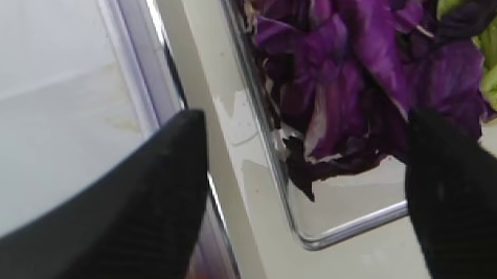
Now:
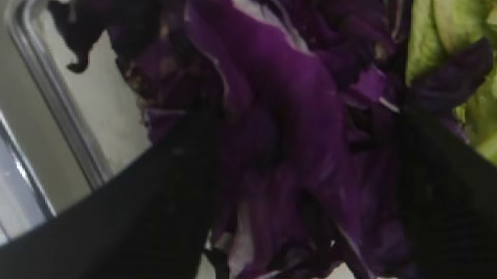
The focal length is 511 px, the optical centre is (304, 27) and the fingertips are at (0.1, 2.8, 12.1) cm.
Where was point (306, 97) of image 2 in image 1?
[370, 6]
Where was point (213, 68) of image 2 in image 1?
out of view
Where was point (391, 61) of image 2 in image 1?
[426, 3]
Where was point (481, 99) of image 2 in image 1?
[492, 36]
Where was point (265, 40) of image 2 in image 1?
out of view
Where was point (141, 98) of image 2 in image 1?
[252, 8]
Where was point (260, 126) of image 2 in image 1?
[335, 30]
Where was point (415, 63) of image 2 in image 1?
[444, 1]
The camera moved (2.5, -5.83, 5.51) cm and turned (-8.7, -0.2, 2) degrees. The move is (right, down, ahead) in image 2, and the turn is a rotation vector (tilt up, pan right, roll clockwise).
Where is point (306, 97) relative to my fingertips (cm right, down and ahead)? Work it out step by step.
Same point in image 1: (370, 6)
Lens distortion: small
Without the rotation = (370, 6) rotated by (8.7, 0.2, -2) degrees = (371, -75)
Disparity in y = -75 − 97 = -172 px
Pixels from centre = -75 − 27 = -102 px
Depth = (focal length × move down − pixels from centre × move ahead) / disparity = (511 × (-5.83) − (-102) × 5.51) / (-172) = (-2979.13 − (-562.02)) / (-172) = -2417.11 / (-172) = 14.1 cm
Right of the camera = (x − centre x) × depth / focal length = (306 − 304) × 14.1 / 511 = 0.1 cm
Down from the camera = (y − centre y) × depth / focal length = (97 − 27) × 14.1 / 511 = 1.9 cm
From the fingertips = (right, down, depth) − fingertips = (0.1, 1.9, 14.1) − (0.1, 2.8, 12.1) = (0.0, -0.9, 2.0) cm
If I closed now, would that point be between the fingertips? no
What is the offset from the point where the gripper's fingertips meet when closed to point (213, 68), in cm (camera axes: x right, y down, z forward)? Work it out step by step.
Same point in image 1: out of view, so can't triangulate
Depth by eye ≈ 14.7 cm
Right of the camera = (x − centre x) × depth / focal length = (213 − 304) × 14.7 / 511 = -2.6 cm
Down from the camera = (y − centre y) × depth / focal length = (68 − 27) × 14.7 / 511 = 1.2 cm
From the fingertips = (right, down, depth) − fingertips = (-2.6, 1.2, 14.7) − (0.1, 2.8, 12.1) = (-2.7, -1.6, 2.6) cm
If I closed now, would that point be between the fingertips? no
